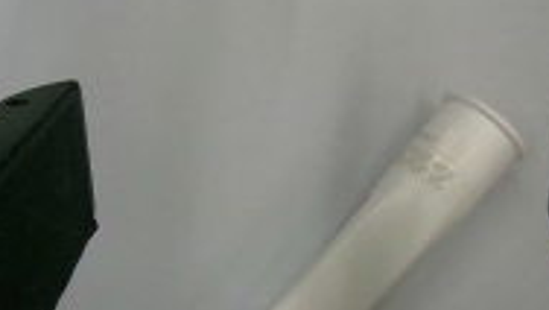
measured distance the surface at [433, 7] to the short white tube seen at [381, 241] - 0.078 m.
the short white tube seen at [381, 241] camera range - 0.161 m.
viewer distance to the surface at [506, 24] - 0.191 m.
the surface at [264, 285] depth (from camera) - 0.182 m.
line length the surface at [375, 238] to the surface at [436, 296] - 0.032 m.
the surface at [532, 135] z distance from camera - 0.185 m.
